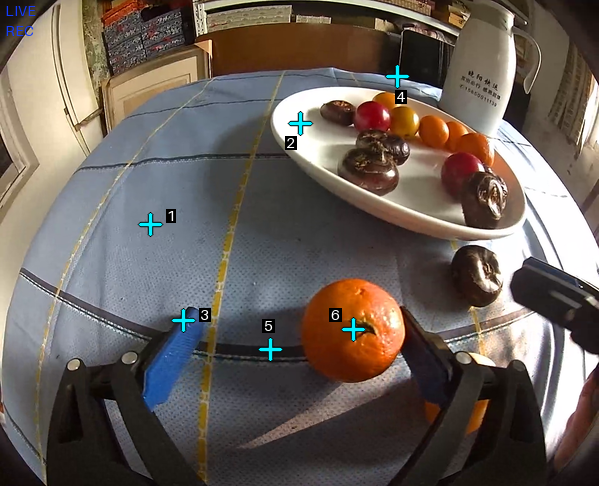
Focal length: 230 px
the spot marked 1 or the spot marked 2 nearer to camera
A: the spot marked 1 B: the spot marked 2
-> A
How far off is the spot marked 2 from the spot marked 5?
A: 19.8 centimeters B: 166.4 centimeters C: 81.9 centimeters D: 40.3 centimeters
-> A
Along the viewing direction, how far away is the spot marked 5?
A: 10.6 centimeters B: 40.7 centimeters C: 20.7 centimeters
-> A
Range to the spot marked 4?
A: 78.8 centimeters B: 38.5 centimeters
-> A
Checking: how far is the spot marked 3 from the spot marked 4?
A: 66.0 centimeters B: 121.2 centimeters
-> B
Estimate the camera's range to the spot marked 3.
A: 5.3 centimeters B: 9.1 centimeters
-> B
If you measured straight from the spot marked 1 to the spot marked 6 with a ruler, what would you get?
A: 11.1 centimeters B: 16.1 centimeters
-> B
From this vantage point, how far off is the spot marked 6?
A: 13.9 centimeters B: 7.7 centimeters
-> B
